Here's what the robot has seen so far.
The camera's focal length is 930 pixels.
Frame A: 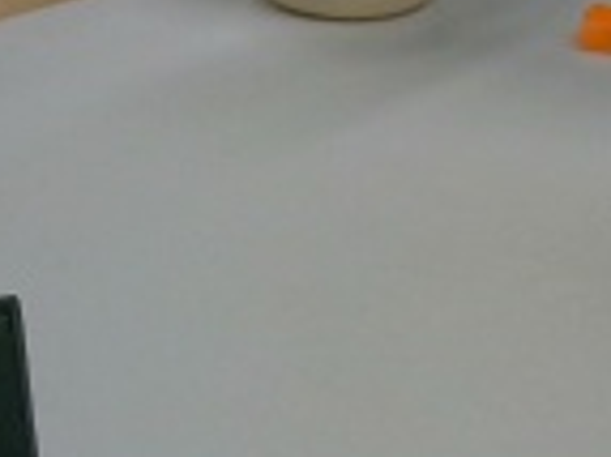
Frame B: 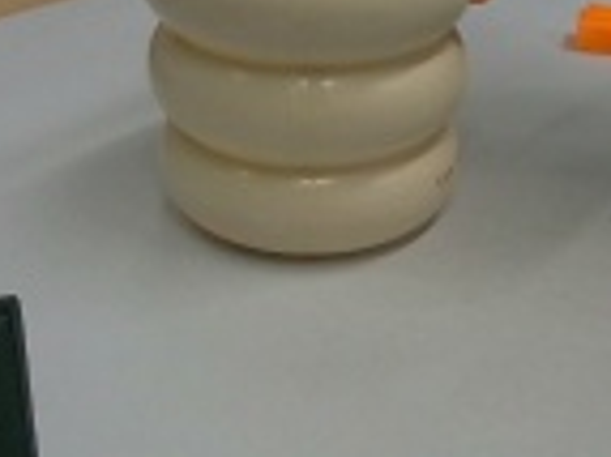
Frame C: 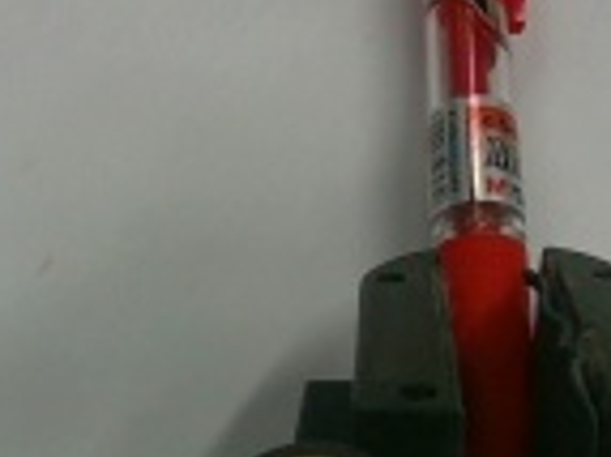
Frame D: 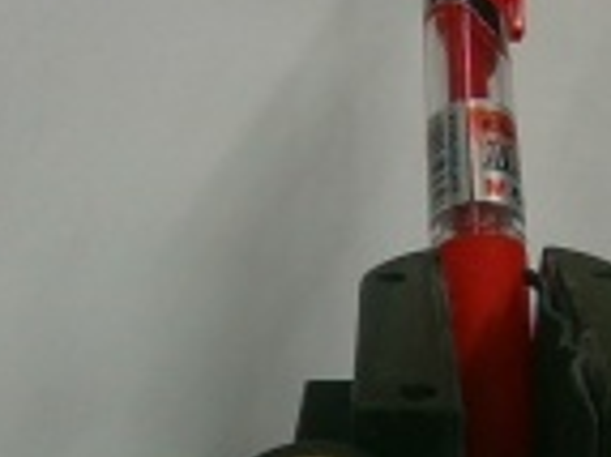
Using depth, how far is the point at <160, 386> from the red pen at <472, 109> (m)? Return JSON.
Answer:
{"answer_m": 0.107}
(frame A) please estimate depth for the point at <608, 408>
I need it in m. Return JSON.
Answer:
{"answer_m": 0.239}
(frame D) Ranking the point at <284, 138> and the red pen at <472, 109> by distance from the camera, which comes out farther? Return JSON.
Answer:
{"answer": "point at <284, 138>"}
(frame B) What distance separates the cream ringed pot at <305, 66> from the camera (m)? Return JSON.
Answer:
{"answer_m": 0.271}
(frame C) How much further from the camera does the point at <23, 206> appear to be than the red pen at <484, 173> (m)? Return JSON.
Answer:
{"answer_m": 0.035}
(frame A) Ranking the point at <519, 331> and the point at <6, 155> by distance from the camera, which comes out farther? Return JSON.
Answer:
{"answer": "point at <6, 155>"}
